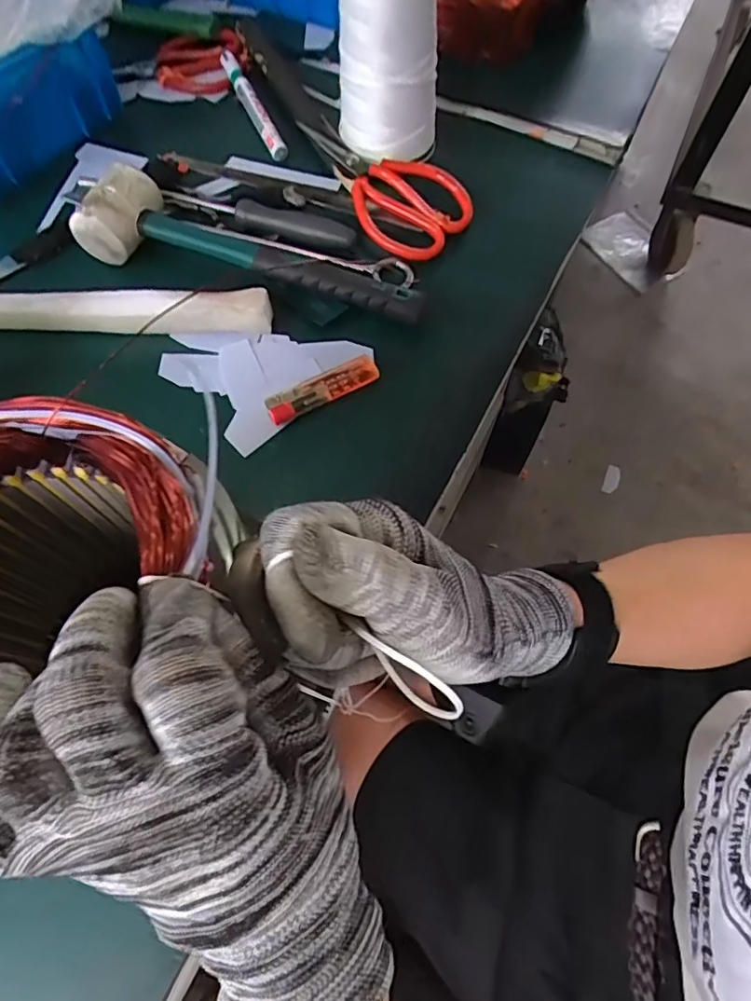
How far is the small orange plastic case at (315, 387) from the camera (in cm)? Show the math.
Edges: (268, 415), (377, 365)
Real size ~ 8.8 cm
Size in the image = sqrt((377 - 268)**2 + (415 - 365)**2) = 120 px
Focal length ~ 550 px
Depth = focal length * real size / size in the image = 550 * 8.8 / 120 = 40.3 cm
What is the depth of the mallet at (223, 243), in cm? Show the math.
Edges: (82, 184), (424, 301)
Real size ~ 28.6 cm
Size in the image = sqrt((424 - 82)**2 + (301 - 184)**2) = 361 px
Depth = focal length * real size / size in the image = 550 * 28.6 / 361 = 43.6 cm
